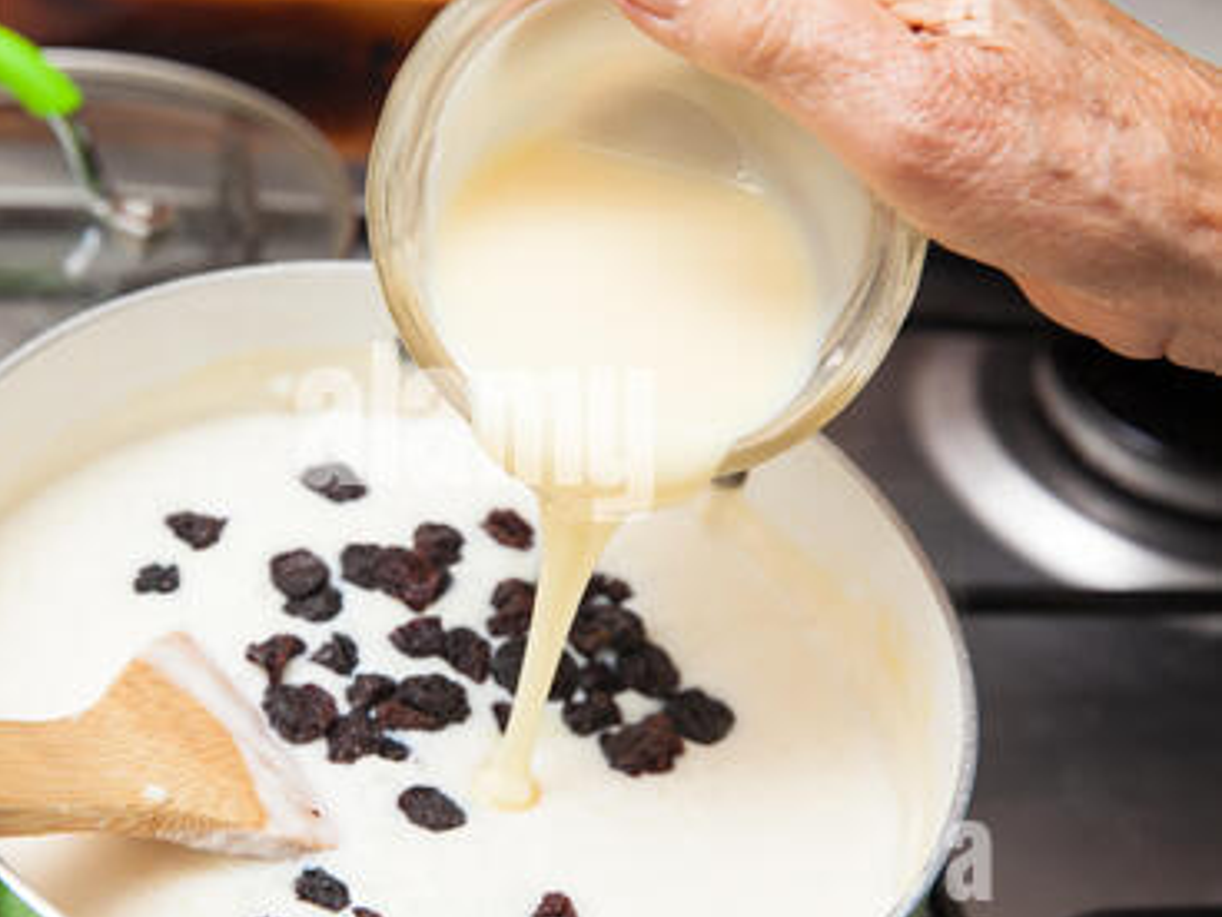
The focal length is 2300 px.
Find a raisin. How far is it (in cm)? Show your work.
Pixel: (423, 706)
Opposite edges: (376, 712), (466, 699)
Size in pixels = sqrt((466 - 376)^2 + (712 - 699)^2) = 91 px
Actual size ≈ 1.6 cm
Depth = focal length * actual size / size in pixels = 2300 * 1.6 / 91 = 40.4 cm
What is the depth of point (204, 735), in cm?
38.3
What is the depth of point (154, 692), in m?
0.386
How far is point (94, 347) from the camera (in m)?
0.430
